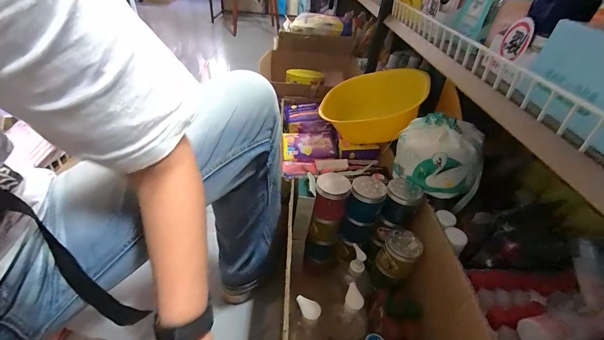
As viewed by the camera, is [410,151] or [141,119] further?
[410,151]

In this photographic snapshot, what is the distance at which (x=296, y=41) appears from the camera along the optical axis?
1103mm

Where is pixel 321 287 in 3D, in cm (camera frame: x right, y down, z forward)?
(4.5, 26.6, 62.9)

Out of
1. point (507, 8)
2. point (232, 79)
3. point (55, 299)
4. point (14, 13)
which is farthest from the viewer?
point (507, 8)

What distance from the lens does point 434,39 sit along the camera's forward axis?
1.999 ft

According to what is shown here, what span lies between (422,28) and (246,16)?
2.269 metres

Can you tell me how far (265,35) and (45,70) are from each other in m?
2.330

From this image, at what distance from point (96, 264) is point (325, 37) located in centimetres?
100.4

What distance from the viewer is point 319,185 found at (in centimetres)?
54.2

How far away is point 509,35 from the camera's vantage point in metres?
0.434

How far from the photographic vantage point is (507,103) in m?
0.388

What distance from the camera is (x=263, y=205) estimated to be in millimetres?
515

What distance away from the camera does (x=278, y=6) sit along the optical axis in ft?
8.306

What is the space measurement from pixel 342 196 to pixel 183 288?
0.318 metres

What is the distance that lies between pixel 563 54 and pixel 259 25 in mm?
2299

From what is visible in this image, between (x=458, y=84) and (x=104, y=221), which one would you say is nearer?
(x=104, y=221)

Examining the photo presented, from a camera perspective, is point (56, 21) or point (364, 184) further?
point (364, 184)

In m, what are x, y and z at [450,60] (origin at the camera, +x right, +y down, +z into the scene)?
(0.272, -0.200, 0.516)

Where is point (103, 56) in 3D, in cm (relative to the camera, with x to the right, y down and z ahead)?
(-13.8, -7.9, 19.2)

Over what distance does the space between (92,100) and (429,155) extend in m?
0.500

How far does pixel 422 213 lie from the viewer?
1.757ft

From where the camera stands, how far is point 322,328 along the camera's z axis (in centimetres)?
58.2

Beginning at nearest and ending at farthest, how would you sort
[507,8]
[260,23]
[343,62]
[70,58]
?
1. [70,58]
2. [507,8]
3. [343,62]
4. [260,23]
